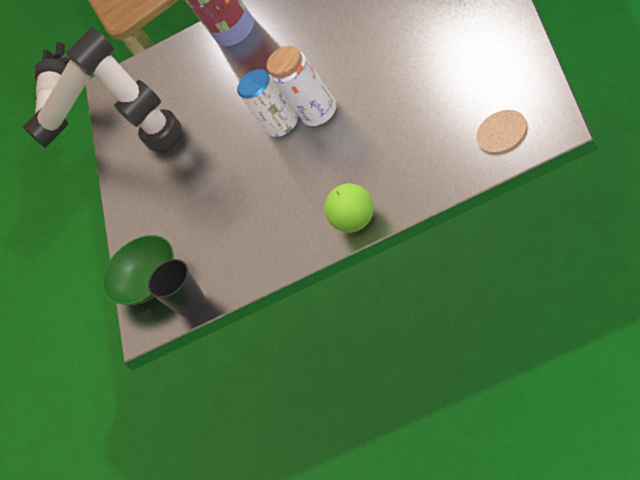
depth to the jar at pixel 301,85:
9.8 ft.
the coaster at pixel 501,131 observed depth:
9.4 ft.
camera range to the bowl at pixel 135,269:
10.1 ft.
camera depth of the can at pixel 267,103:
10.0 ft.
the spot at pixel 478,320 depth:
11.6 ft.
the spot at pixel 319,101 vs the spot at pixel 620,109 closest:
The spot at pixel 319,101.
